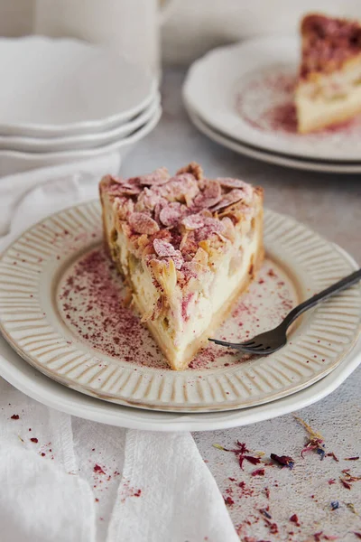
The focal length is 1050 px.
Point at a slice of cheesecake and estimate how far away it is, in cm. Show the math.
Position in the image: (183, 250)
Edges: (165, 169), (187, 366)
Size in the image = √((187 - 165)² + (366 - 169)²) = 198 px
True size ≈ 10.5 cm
Depth = focal length × true size / size in the image = 1050 × 10.5 / 198 = 55.7 cm
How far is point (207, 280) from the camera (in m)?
0.54
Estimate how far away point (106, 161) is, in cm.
67.9
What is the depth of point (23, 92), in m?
0.75
